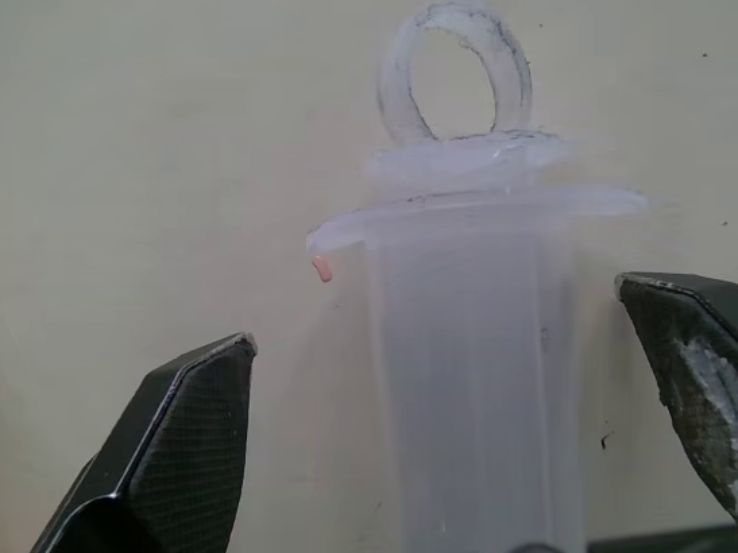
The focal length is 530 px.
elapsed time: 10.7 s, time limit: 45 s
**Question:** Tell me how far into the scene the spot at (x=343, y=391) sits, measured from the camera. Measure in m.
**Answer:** 0.108 m.

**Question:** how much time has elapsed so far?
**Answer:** 10.7 seconds have elapsed.

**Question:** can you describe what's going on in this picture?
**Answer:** a translucent syringe-like object with a ring at its top end lies on a pale beige surface. two dark gripper fingers reach in from the left and right, one on each side of it. there are a few small specks on the surface, including a pinkish-orange one.

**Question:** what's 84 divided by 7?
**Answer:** 84 divided by 7 is 12.

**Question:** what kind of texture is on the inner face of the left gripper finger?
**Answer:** it has a fine grid of ridged lines.

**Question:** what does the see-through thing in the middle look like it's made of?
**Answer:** it looks like it's made of translucent plastic.

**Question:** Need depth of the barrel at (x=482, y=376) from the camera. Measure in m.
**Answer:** 0.089 m.

